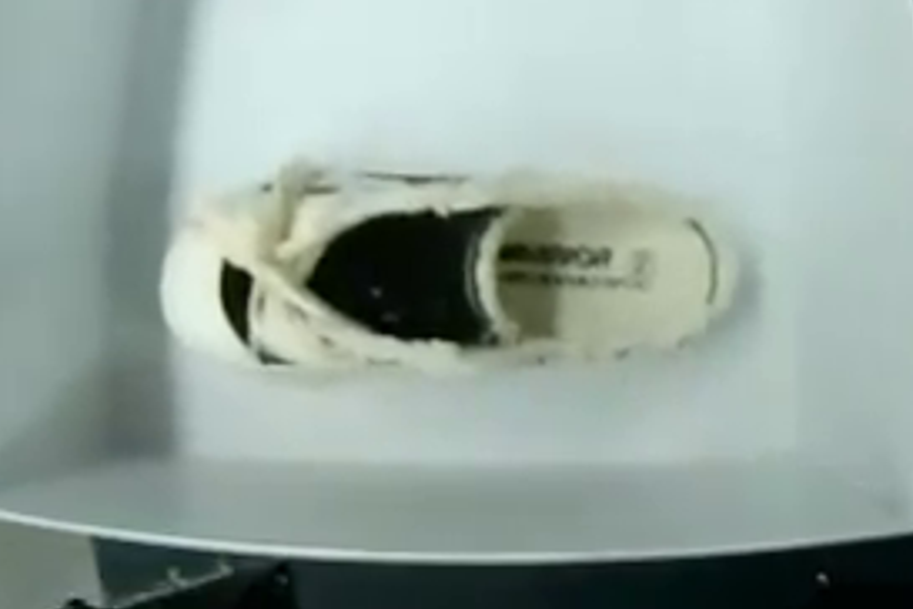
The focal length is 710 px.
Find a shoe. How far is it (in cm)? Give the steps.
Pixel: (316, 269)
Edge pixels: (445, 370), (450, 179)
Span in the image = √((450 − 445)² + (370 − 179)²) = 191 px
True span ≈ 7.1 cm
Depth = focal length × true span ÷ span in the image = 710 × 7.1 ÷ 191 = 26.4 cm
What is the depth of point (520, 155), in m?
0.344
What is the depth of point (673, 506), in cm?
25.9
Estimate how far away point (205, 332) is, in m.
0.294
